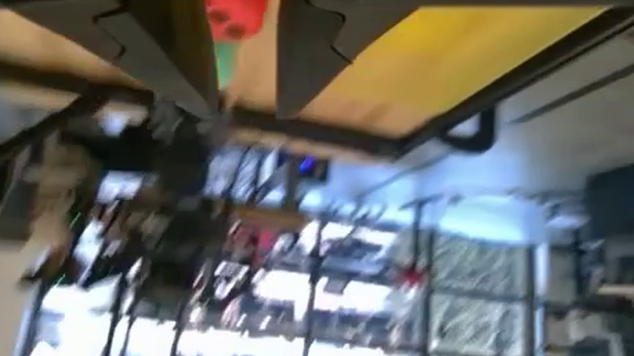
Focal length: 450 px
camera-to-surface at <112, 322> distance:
331 centimetres.
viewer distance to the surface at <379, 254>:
462 centimetres.
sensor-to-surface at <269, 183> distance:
284 centimetres.
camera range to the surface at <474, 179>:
396 centimetres.
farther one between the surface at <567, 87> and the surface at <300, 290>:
The surface at <300, 290>.
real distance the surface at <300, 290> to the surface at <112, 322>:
170 centimetres.
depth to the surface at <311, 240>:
440 centimetres.
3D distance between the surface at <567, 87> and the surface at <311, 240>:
268 centimetres.
